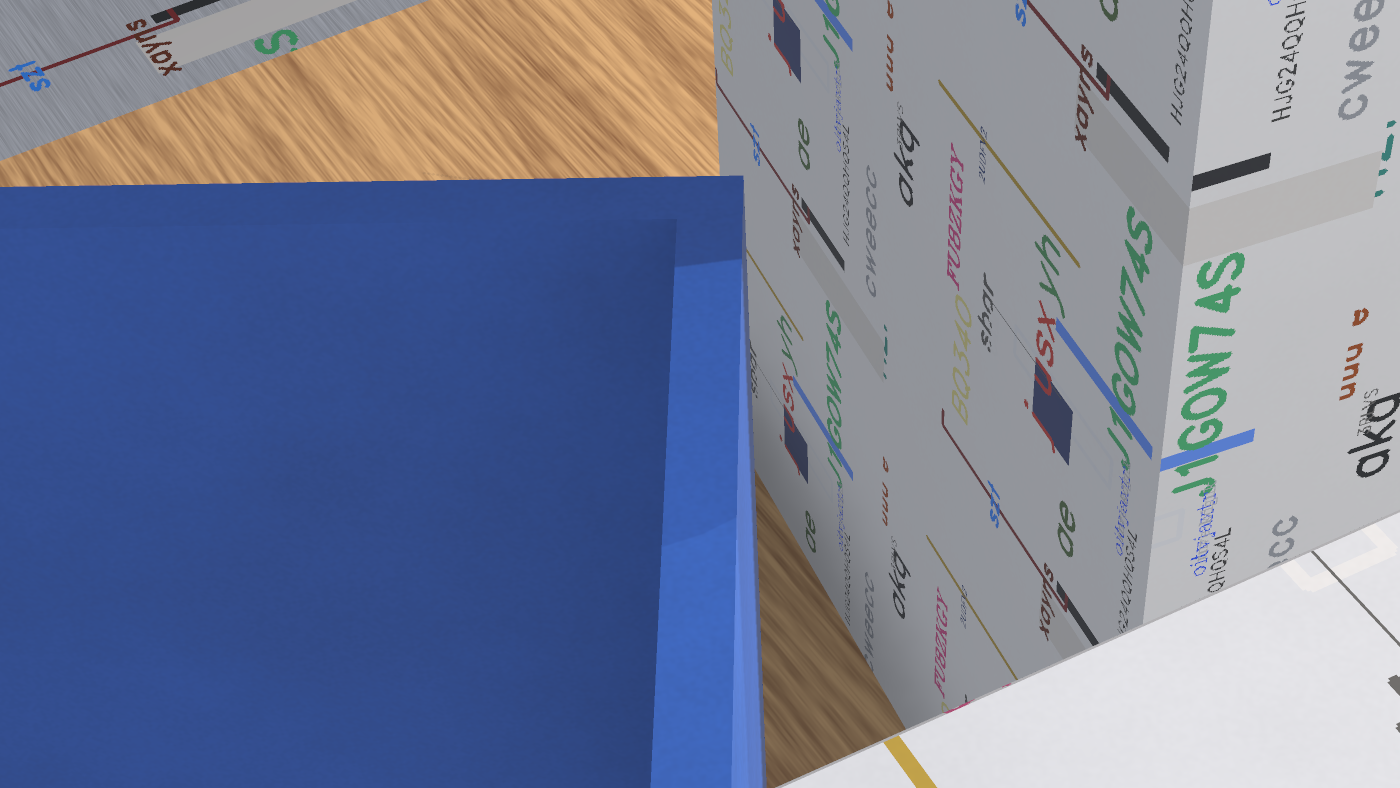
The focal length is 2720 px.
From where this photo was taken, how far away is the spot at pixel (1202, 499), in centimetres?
33.0
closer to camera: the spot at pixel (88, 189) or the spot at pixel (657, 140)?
spot at pixel (88, 189)
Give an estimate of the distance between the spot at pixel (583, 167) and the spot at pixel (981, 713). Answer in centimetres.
34.3
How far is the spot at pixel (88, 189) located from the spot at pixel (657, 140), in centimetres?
27.9
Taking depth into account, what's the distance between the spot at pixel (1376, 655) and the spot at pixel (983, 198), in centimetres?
12.4
